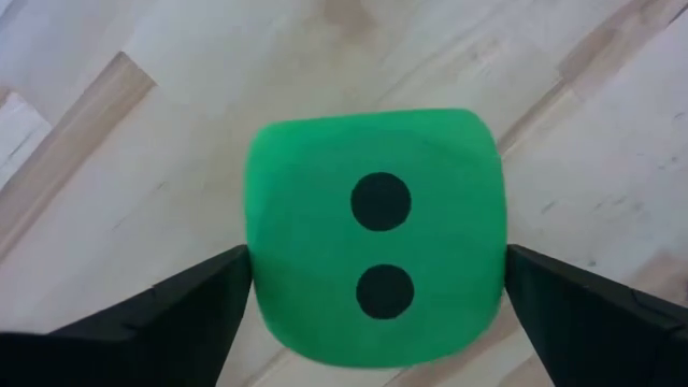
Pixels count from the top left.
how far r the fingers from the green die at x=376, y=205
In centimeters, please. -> 2.0 centimeters.
